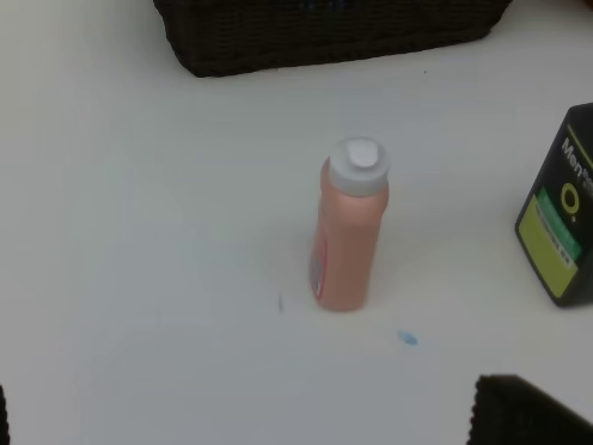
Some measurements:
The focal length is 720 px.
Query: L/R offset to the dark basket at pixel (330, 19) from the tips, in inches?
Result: About 3.1 in right, I think.
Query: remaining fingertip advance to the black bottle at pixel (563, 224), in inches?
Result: Around 10.1 in to go.
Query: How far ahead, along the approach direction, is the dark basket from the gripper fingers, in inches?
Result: Estimated 16.6 in.
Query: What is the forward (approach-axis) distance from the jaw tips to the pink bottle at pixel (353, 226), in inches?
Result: 8.9 in.
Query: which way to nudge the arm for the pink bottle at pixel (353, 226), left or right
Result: That's right.
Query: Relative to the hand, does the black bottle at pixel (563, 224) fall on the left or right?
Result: I'd say right.
